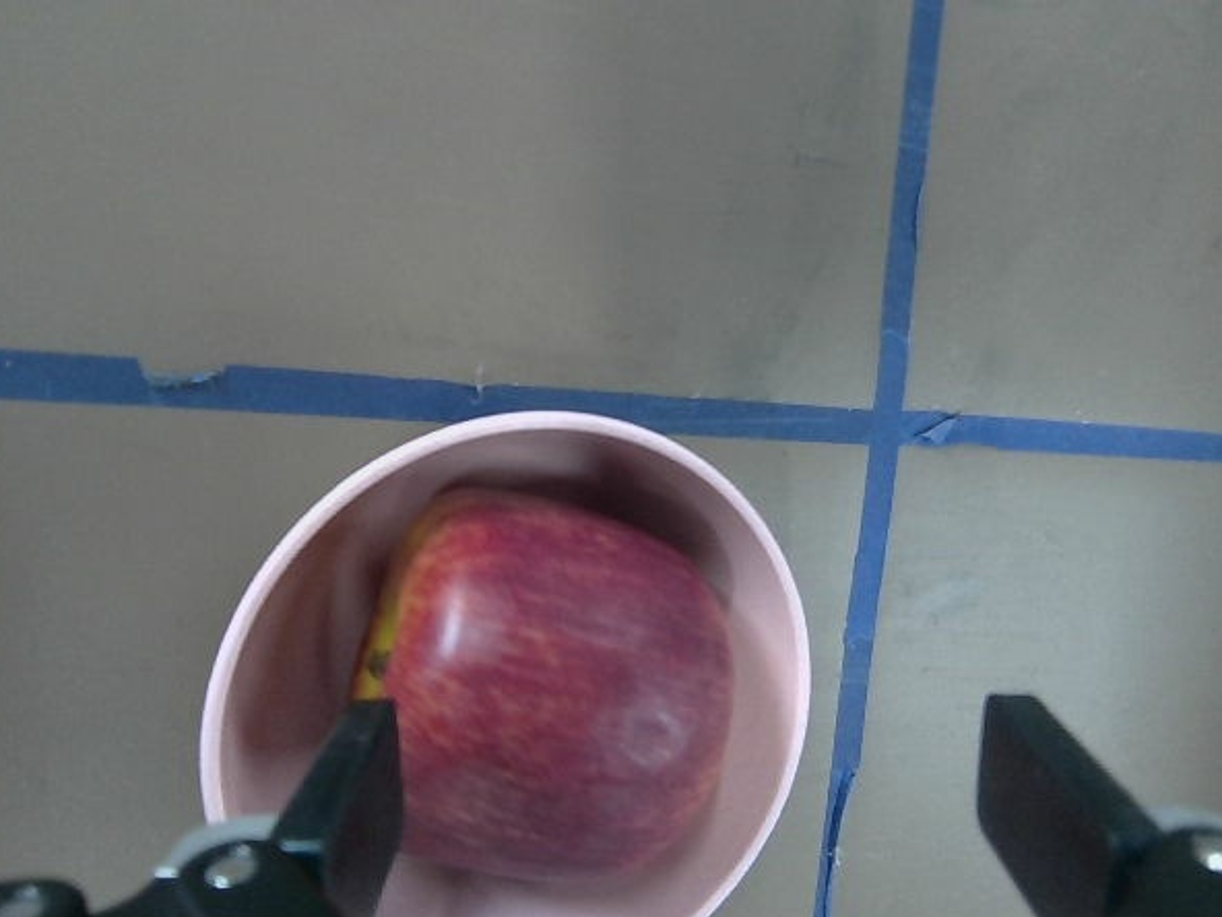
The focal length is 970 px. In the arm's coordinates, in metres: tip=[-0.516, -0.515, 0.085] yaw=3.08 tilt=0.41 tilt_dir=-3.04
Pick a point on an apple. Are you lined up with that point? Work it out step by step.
Apple: pixel (548, 645)
Where the gripper would land: (631, 681)
Offset right in the picture: about -0.016 m
Offset up in the picture: about 0.008 m
Picture right, in the arm's axes = (cos(yaw), sin(yaw)) = (cos(3.08), sin(3.08)) = (-0.998, 0.062)
Picture up, in the arm's axes = (-sin(yaw), cos(yaw)) = (-0.062, -0.998)
Move = offset right * picture right + offset up * picture up = -0.016 * (-0.998, 0.062) + 0.008 * (-0.062, -0.998) = (0.015, -0.009) m
Goal = tip + move = (-0.516, -0.515) + (0.015, -0.009) = (-0.501, -0.524) m
Length of the move = sqrt(0.015^2 + (-0.009)^2) = 0.017 m
Lined up (within 0.02 m)? 0.017 < 0.02, so yes
